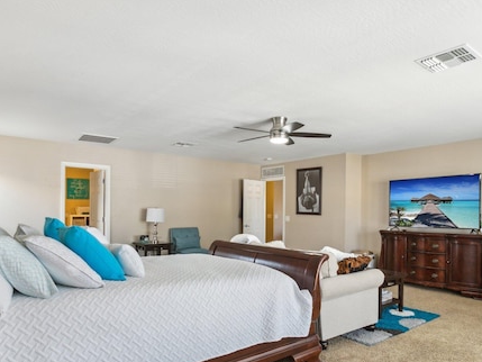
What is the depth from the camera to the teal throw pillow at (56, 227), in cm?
220.9
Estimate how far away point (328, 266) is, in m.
2.97
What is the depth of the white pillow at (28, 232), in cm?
231.8
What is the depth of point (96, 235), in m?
2.94
